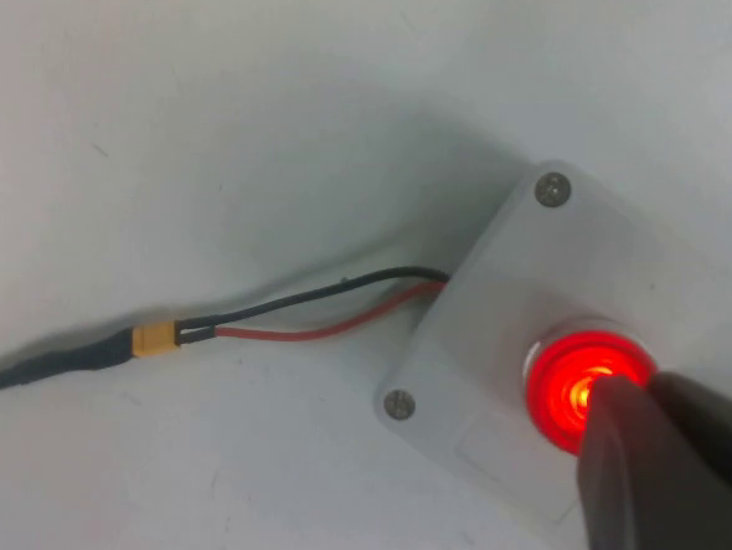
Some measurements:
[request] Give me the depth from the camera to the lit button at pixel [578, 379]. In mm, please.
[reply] 147
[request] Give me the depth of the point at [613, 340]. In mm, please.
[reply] 148
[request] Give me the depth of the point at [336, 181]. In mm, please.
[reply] 237
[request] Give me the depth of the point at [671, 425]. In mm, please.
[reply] 84
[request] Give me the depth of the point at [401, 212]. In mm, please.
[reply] 233
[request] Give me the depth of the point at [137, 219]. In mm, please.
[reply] 251
